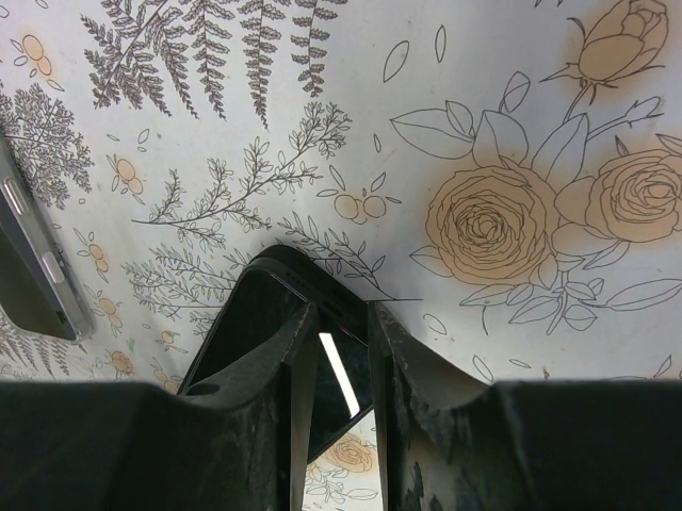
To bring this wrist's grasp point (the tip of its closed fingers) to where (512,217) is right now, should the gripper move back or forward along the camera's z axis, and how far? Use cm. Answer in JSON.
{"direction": "back", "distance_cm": 2.2}

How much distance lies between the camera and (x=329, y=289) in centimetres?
16.0

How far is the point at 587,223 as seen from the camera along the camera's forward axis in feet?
0.393

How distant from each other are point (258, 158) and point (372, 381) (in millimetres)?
92

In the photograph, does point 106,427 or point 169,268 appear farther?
point 169,268

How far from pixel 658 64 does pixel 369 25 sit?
0.241 ft

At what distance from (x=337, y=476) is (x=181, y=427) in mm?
211

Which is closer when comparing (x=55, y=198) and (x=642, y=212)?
(x=642, y=212)

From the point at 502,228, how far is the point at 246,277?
9.5 centimetres

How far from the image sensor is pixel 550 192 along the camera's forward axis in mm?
120

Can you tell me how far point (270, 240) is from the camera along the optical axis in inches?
6.64

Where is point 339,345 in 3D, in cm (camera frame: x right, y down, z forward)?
(-0.2, 3.3, 16.0)

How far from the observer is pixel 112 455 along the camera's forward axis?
30 millimetres

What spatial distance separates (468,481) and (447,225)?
0.331ft

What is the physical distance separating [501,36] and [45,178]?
0.711 feet

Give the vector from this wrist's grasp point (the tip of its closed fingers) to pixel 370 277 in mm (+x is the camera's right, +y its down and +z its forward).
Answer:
(11, -13, 8)

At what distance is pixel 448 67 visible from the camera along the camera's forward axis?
4.56 inches

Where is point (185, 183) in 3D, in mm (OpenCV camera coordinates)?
(-66, -32, 173)

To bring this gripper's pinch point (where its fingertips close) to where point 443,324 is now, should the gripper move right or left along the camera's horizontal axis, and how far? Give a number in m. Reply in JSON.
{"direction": "right", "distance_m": 0.038}

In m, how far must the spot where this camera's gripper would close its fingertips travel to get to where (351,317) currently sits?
0.009

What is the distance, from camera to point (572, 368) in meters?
0.142

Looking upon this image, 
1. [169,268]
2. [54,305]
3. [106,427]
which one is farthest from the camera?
[54,305]

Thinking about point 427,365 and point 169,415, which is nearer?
point 169,415

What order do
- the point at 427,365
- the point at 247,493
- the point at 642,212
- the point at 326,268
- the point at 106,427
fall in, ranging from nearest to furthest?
the point at 106,427, the point at 247,493, the point at 427,365, the point at 642,212, the point at 326,268

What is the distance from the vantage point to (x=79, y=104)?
0.176 m

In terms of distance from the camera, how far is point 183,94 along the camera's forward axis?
0.153 metres

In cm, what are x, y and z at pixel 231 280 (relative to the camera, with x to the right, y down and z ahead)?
(-5.1, 0.9, 18.8)
